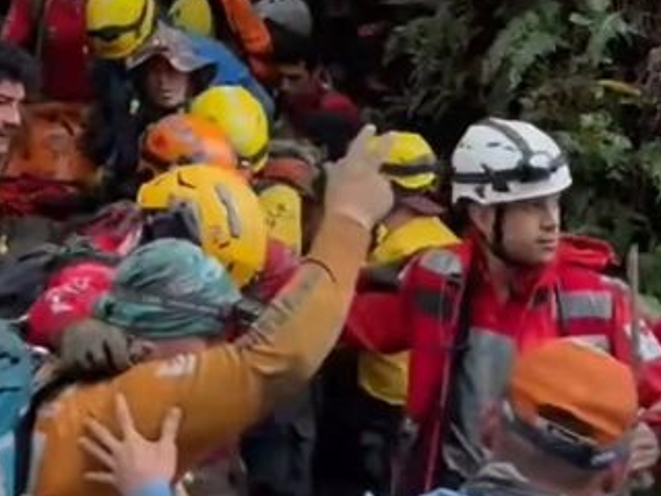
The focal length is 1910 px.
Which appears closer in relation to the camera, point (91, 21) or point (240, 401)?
point (240, 401)

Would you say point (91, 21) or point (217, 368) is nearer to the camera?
point (217, 368)

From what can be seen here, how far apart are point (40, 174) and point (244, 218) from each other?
2983 millimetres

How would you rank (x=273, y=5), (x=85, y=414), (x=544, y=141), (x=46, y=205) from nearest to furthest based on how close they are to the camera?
(x=85, y=414) → (x=544, y=141) → (x=46, y=205) → (x=273, y=5)

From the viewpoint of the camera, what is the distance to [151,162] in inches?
261

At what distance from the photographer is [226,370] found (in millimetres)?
4287

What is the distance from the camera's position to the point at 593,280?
5.30m

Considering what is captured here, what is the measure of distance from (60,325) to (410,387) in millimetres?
1241

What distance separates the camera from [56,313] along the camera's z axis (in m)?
4.70

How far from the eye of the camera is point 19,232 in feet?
25.7

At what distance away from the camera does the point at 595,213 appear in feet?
26.4

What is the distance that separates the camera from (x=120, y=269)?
4419 millimetres

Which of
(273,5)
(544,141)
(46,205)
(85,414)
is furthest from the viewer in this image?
(273,5)

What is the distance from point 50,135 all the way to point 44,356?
412cm

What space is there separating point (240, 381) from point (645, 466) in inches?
45.2

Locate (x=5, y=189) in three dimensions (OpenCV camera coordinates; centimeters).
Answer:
(-141, -25, 819)

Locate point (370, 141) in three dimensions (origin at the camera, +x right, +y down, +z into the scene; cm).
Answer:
(11, -29, 515)

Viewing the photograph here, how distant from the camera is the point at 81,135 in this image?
27.7 feet

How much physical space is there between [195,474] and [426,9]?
6131 mm

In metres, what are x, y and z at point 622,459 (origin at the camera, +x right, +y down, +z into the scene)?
(0.46, 0.34, 3.08)

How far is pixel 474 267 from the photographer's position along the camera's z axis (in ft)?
17.5

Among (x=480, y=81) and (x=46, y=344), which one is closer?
(x=46, y=344)

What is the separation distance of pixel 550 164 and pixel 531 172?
7 cm
